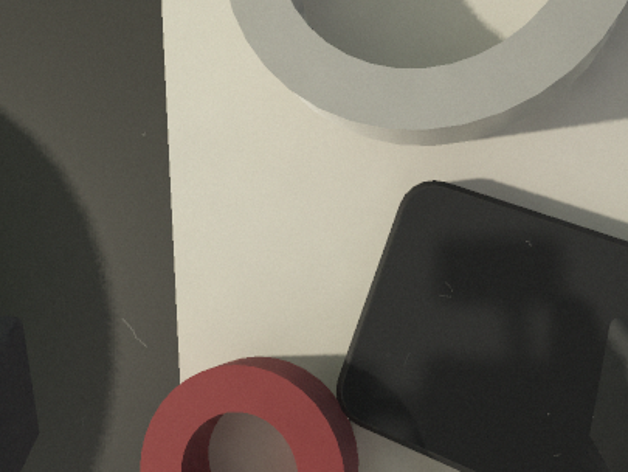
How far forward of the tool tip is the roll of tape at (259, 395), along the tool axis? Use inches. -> 2 inches.
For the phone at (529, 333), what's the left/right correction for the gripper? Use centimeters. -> 6 centimeters right.
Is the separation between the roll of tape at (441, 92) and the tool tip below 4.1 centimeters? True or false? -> False.
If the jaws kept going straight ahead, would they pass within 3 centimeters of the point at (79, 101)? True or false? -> False.
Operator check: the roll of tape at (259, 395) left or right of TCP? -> Left.
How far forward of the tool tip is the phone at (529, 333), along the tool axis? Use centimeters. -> 5 centimeters.
